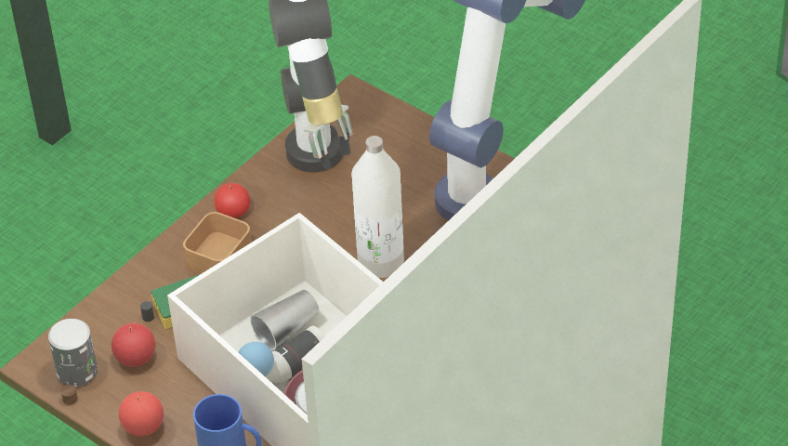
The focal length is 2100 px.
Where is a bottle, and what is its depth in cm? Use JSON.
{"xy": [378, 210], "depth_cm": 381.6}
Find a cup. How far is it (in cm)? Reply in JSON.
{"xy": [283, 319], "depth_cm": 379.0}
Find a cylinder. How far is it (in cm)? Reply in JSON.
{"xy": [69, 394], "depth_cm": 374.0}
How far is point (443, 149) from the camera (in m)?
3.94
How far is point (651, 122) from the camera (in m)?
3.63
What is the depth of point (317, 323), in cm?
386.5
